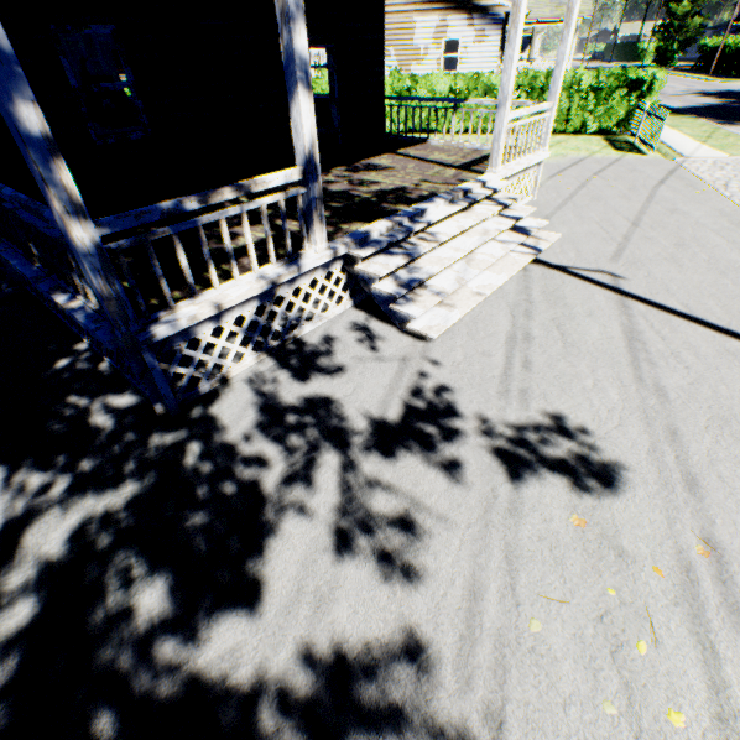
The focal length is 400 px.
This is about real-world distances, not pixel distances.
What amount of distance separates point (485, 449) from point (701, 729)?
2.21m

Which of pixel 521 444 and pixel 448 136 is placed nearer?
pixel 521 444

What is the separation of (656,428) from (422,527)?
2699mm

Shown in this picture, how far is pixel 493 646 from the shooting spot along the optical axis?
262 cm

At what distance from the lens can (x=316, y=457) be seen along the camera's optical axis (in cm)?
389

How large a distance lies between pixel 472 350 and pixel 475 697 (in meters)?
3.64

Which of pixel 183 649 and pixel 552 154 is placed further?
pixel 552 154

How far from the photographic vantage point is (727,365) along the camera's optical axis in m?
4.80

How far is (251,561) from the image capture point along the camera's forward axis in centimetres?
311

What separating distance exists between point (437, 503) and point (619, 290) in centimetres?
507

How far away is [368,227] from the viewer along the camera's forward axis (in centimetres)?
584

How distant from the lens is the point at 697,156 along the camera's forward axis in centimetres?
1299

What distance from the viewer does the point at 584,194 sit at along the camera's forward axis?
10390mm

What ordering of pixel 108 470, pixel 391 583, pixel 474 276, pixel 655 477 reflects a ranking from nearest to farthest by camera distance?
pixel 391 583, pixel 655 477, pixel 108 470, pixel 474 276

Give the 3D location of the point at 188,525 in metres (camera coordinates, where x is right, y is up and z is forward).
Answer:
(-1.54, -1.32, 3.36)

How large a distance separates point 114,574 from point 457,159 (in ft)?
33.6

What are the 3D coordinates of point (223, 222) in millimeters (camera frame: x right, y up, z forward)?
(-1500, 1514, 4055)

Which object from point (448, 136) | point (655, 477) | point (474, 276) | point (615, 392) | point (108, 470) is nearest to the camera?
point (655, 477)

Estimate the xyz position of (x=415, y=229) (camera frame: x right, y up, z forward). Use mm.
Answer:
(683, 2116, 5978)

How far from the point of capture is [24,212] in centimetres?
422

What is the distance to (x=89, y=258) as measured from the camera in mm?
3219

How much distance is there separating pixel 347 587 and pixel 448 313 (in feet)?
12.4

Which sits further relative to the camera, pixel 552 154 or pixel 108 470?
pixel 552 154
